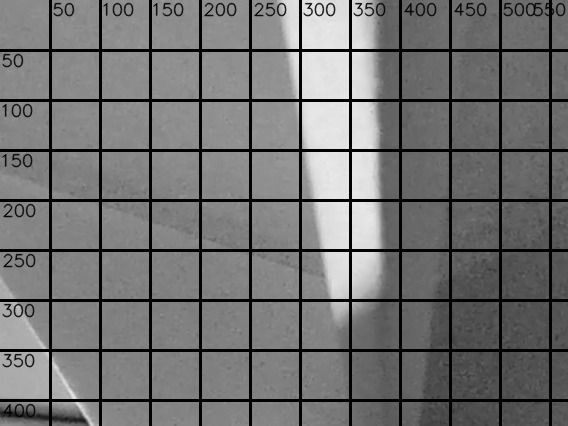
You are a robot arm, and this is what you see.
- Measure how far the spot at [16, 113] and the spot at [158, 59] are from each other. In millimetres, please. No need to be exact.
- roughly 16 mm
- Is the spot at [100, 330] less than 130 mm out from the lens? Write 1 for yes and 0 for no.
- 1
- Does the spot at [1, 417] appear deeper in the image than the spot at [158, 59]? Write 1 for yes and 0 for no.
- 1
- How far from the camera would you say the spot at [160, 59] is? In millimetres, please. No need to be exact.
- roughly 73 mm
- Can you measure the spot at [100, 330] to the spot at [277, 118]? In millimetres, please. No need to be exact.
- roughly 31 mm
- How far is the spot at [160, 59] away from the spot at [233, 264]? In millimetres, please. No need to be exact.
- roughly 23 mm
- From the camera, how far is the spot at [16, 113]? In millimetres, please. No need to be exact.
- roughly 76 mm
